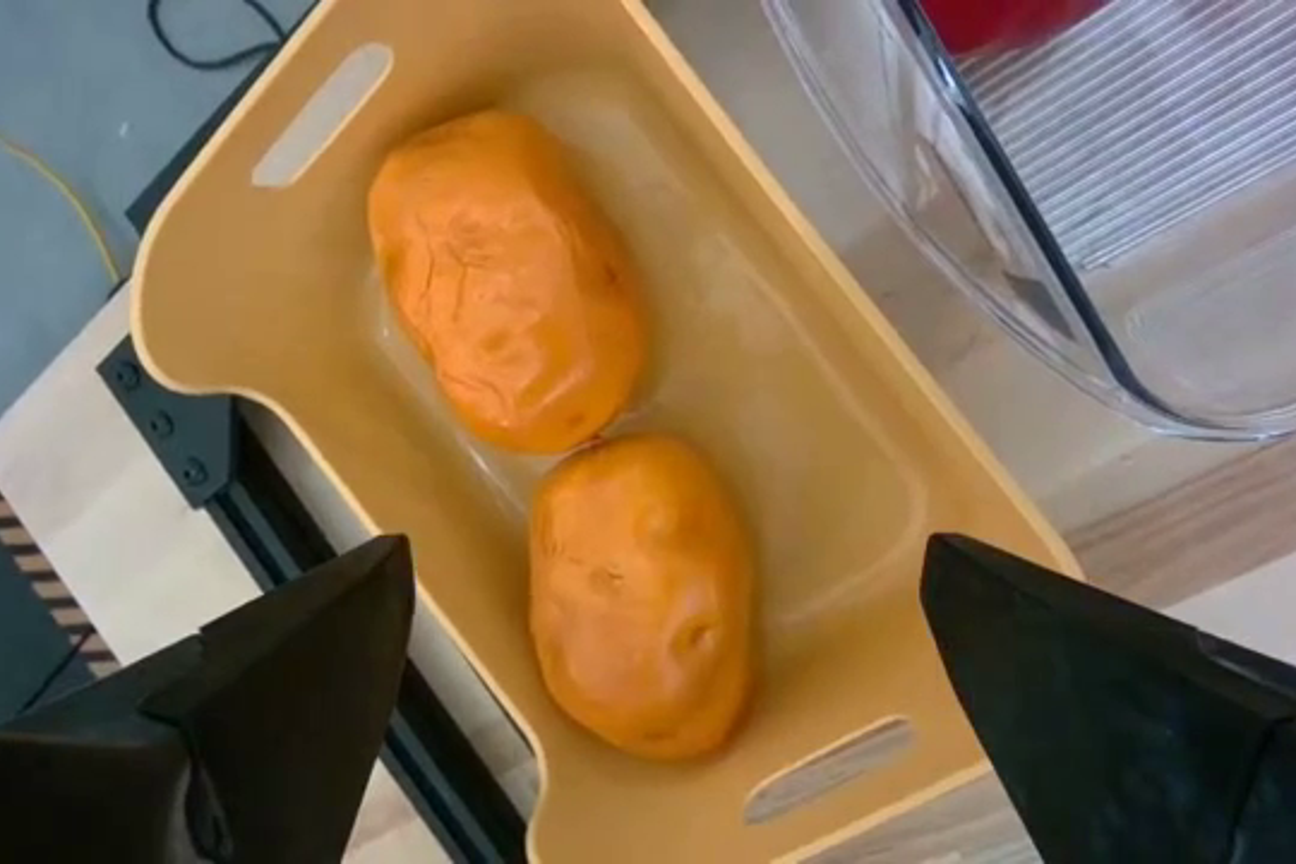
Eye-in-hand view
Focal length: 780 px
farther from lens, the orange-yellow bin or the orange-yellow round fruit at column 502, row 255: the orange-yellow bin
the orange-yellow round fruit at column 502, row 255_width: 5.6 cm
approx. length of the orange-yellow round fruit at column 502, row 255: 8.5 cm
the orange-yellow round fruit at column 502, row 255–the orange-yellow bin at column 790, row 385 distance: 9.4 cm
